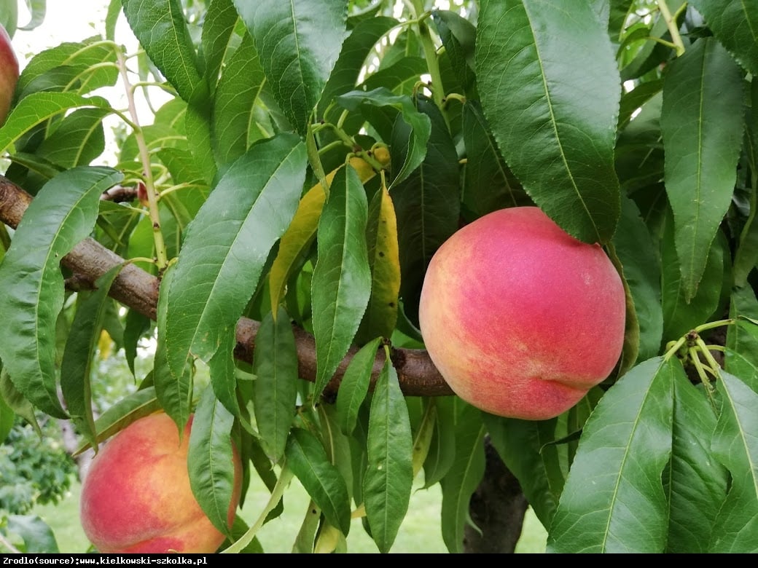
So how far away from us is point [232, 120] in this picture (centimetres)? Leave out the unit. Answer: 48.8
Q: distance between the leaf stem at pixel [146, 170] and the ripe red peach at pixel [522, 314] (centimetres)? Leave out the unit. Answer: 20.3
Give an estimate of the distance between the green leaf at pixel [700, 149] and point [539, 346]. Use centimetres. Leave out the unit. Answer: 9.8
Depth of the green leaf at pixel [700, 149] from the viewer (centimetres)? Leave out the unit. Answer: 42.6
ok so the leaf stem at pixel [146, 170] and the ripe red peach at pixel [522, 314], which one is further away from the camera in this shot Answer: leaf stem
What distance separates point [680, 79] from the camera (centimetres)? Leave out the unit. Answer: 44.1
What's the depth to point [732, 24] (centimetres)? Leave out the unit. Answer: 39.9
